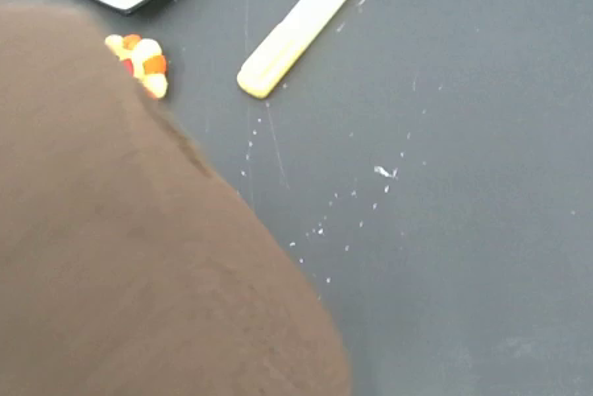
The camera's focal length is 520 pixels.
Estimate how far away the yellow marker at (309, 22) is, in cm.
33.2
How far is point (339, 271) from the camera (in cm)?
28.5
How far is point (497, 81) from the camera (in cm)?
29.0
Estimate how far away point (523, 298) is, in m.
0.26
